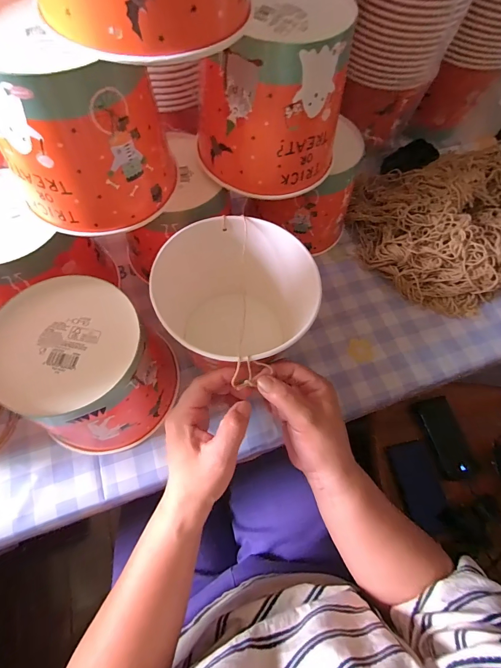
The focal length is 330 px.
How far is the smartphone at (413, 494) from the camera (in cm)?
64.9
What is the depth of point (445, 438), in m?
0.655
